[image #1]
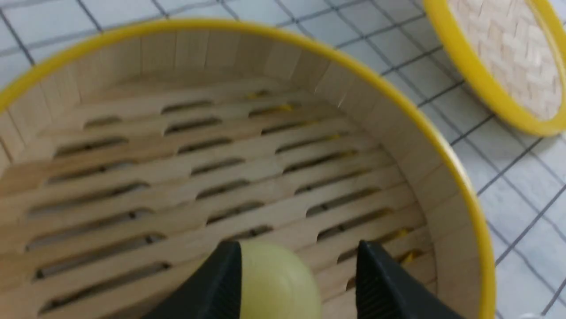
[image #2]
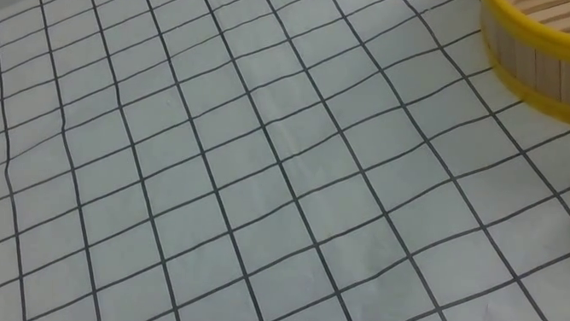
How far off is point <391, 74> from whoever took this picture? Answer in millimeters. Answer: ~582 mm.
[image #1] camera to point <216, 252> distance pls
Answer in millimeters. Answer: ~105 mm.
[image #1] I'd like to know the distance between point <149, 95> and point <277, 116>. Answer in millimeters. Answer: ~67 mm.
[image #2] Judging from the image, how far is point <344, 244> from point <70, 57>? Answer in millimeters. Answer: ~358 mm.
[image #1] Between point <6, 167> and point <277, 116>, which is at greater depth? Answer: Point <277, 116>.
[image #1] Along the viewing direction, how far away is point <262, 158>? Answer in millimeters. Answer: ~201 mm.
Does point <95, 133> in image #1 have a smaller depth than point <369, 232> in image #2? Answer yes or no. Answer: Yes.
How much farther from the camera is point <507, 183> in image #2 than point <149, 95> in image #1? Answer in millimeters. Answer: 286 mm.
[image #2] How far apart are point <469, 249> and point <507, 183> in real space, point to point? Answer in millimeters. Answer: ~55 mm.
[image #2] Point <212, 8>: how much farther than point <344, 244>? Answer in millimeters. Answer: ~217 mm.
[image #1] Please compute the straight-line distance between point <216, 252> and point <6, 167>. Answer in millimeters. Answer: ~111 mm.
